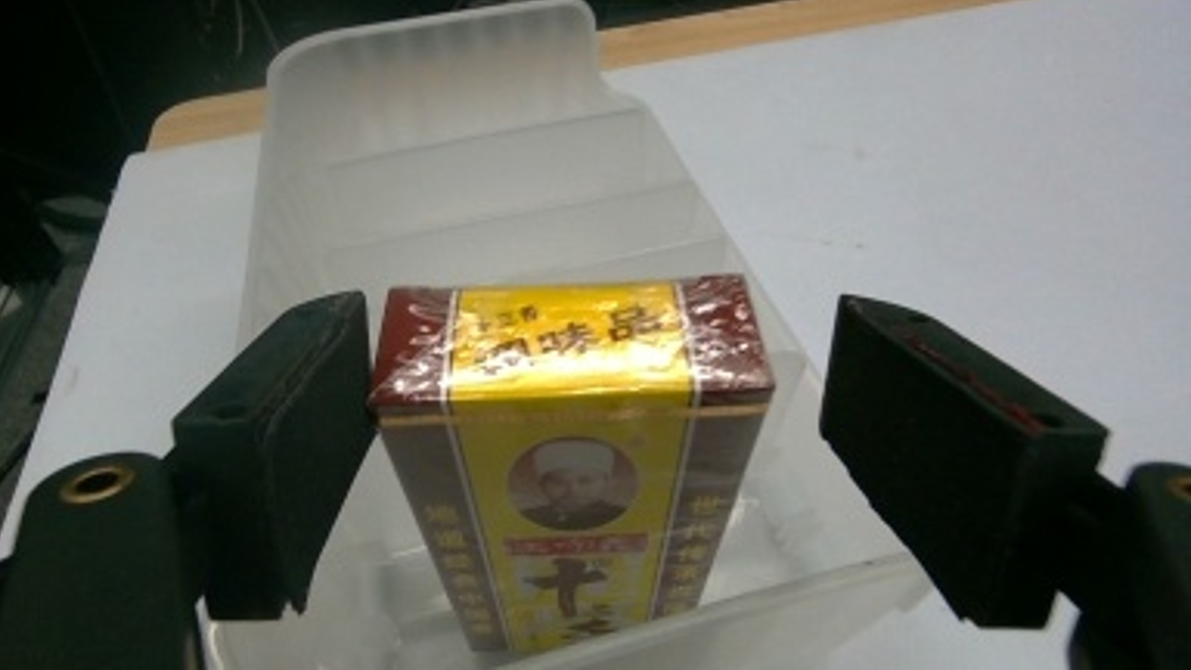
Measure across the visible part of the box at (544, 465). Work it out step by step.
Real size ≈ 5.6 cm
Opposite edges: (398, 473), (748, 456)
Size in pixels = sqrt((748 - 398)^2 + (473 - 456)^2) = 350 px
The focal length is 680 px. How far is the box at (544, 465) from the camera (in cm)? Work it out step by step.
Depth = focal length * real size / size in pixels = 680 * 5.6 / 350 = 10.9 cm
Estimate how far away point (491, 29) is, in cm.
26.4
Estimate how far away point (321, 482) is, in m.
0.08
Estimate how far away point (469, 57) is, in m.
0.27
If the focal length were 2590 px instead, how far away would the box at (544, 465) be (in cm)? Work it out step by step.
Depth = focal length * real size / size in pixels = 2590 * 5.6 / 350 = 41.4 cm
